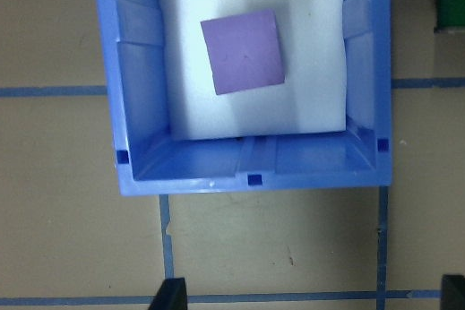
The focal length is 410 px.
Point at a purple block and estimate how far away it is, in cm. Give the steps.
Position in the image: (243, 45)
Edge pixels: (237, 16), (250, 88)
Size in the image = sqrt((250 - 237)^2 + (88 - 16)^2) = 73 px
True size ≈ 5.8 cm
Distance = focal length * true size / size in the image = 410 * 5.8 / 73 = 32.6 cm
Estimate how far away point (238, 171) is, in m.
0.308
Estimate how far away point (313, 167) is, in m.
0.319
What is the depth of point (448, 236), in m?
0.460
